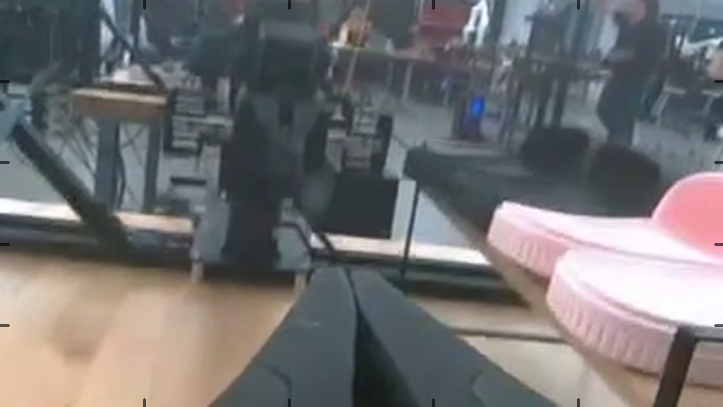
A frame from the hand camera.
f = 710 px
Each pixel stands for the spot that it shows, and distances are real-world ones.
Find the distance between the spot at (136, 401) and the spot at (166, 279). 22.9 cm
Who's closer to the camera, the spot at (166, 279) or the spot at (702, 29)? the spot at (166, 279)
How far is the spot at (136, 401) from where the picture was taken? 48.4 cm
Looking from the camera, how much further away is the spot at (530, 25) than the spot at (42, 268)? 336.2 cm
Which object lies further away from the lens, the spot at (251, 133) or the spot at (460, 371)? the spot at (251, 133)
